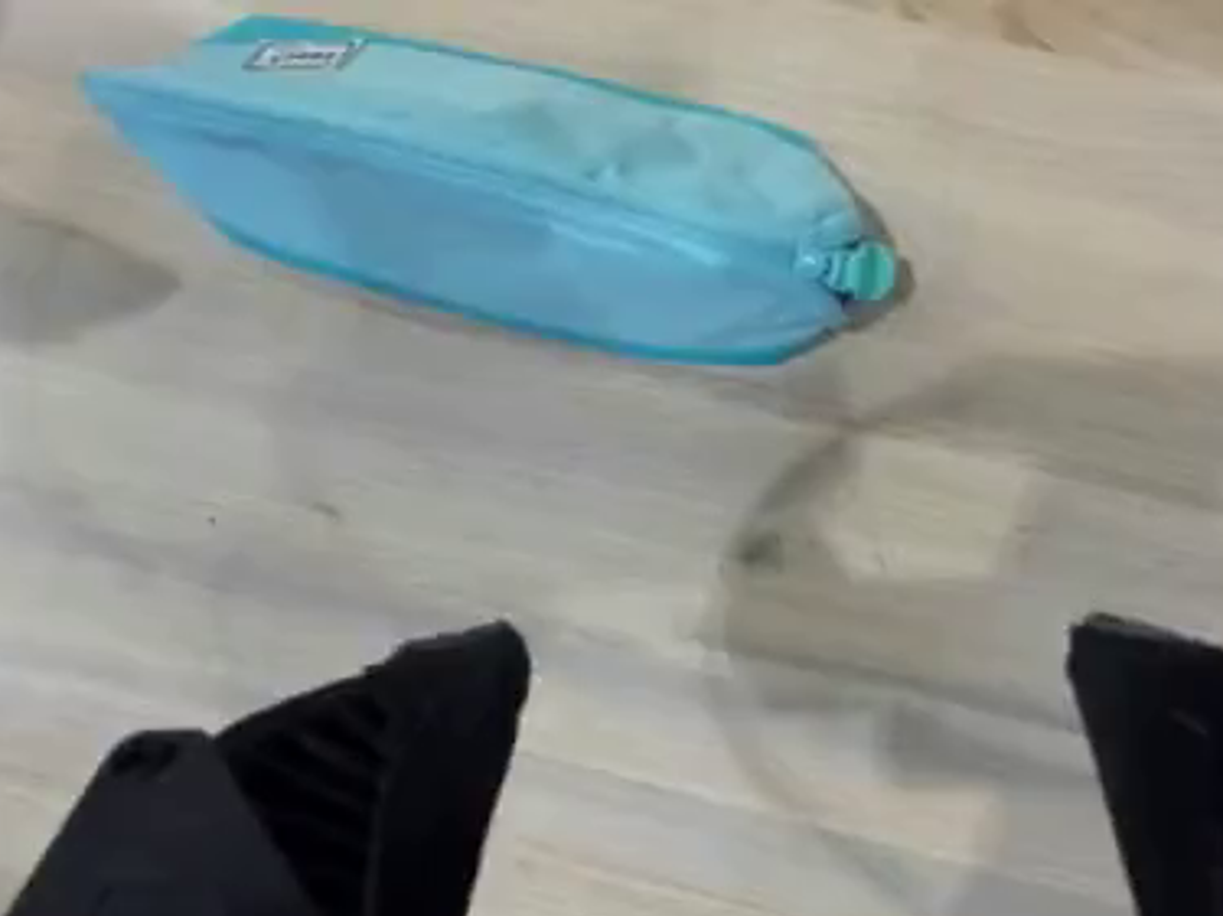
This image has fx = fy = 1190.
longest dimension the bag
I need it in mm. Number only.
246
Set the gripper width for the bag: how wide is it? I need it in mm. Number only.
79
